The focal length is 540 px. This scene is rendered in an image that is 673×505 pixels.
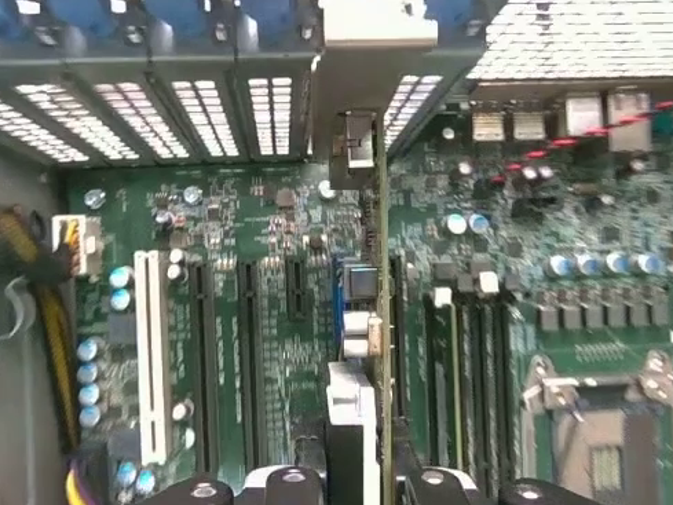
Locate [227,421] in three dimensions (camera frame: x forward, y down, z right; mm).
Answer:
(230, 73, -47)

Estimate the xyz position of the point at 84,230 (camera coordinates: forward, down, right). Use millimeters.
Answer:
(208, -9, -98)

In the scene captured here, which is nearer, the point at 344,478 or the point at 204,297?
the point at 344,478

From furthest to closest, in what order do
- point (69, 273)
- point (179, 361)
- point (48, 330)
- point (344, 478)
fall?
1. point (179, 361)
2. point (48, 330)
3. point (69, 273)
4. point (344, 478)

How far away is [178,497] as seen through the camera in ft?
0.312

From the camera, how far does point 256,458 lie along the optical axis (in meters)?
0.229

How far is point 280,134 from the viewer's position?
0.653 feet

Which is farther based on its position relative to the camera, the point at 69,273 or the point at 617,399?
the point at 617,399

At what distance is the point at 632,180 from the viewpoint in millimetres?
255

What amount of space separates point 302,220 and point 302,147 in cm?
3.4

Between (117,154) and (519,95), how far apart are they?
0.165 m

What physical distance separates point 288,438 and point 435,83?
0.516ft

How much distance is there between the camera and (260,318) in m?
0.234

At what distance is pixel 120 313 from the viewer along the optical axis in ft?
0.738

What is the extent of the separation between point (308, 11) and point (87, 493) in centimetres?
18.2

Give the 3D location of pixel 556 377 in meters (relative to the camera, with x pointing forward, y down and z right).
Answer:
(0.244, 0.057, 0.099)

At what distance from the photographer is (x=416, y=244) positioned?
0.243 m

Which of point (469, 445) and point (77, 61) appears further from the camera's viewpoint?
point (469, 445)

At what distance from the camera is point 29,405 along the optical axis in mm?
198

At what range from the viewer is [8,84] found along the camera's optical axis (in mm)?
137

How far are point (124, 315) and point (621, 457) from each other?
229 mm

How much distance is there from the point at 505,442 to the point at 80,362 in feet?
0.617

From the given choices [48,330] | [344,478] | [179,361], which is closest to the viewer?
[344,478]
